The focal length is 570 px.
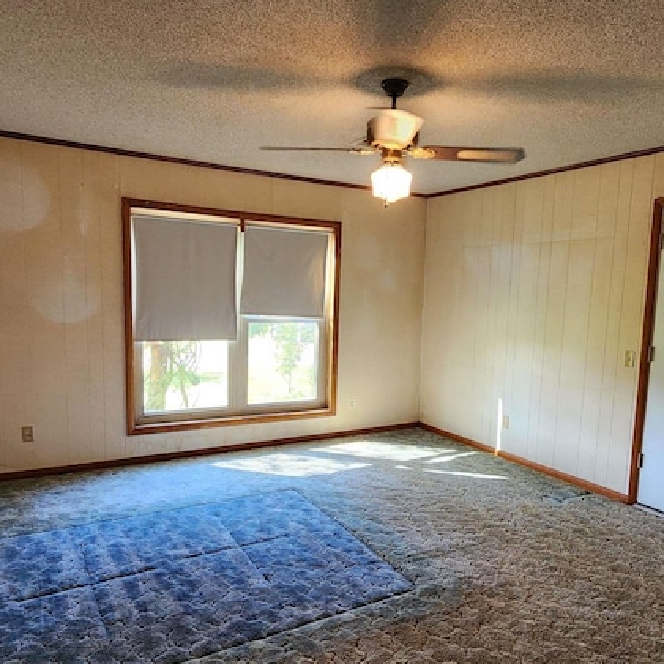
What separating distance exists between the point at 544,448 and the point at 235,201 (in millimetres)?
3299

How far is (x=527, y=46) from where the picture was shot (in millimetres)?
2342

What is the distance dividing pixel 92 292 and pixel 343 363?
89.9 inches

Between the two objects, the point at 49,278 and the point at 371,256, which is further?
the point at 371,256

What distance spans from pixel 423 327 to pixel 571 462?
2160 millimetres

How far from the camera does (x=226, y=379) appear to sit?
5123 millimetres

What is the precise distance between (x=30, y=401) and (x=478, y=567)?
3.35 m

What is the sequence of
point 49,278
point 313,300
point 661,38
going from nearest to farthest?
point 661,38 → point 49,278 → point 313,300

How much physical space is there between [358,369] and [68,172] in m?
2.95

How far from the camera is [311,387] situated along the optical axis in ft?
18.1

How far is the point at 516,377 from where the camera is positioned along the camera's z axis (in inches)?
191

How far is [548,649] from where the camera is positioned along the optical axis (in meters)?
2.25

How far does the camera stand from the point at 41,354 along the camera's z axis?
432 cm

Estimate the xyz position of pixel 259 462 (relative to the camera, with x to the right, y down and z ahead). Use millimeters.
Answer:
(-595, 1095, 4734)

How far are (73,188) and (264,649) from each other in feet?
11.5

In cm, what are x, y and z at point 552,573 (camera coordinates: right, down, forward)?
(116, 127, 288)

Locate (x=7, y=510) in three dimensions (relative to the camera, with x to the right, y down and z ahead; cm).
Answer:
(-205, 114, 369)

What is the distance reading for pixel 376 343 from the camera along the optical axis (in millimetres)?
5730

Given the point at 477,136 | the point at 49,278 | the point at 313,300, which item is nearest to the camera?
the point at 477,136

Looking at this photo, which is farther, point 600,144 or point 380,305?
point 380,305

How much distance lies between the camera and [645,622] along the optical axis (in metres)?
2.44

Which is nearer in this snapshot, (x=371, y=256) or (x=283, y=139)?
(x=283, y=139)

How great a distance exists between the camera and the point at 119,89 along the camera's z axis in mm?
3100
